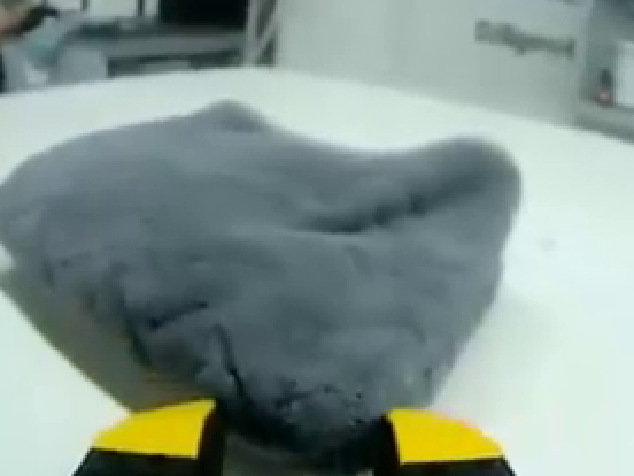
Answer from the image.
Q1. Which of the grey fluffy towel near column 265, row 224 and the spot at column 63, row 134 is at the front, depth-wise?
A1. grey fluffy towel near column 265, row 224

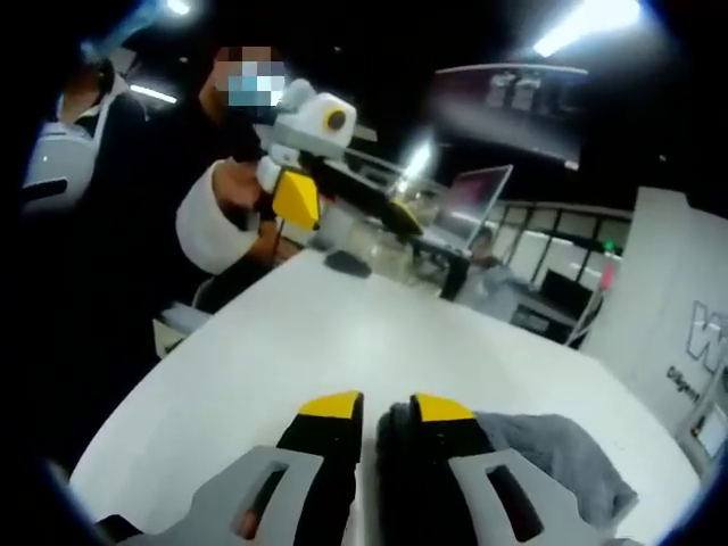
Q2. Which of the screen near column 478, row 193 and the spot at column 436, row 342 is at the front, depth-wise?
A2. spot at column 436, row 342

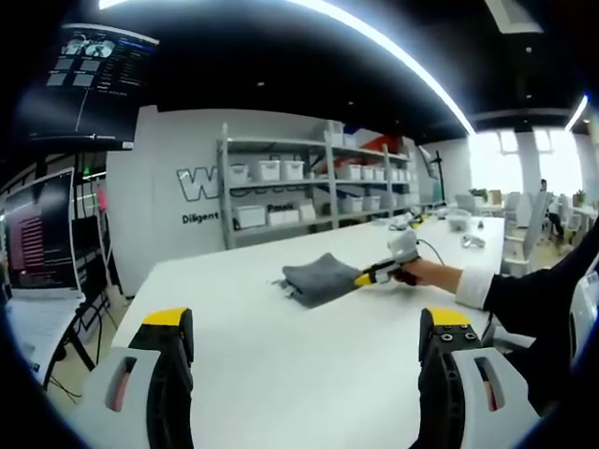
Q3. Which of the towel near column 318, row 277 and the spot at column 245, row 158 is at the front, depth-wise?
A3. towel near column 318, row 277

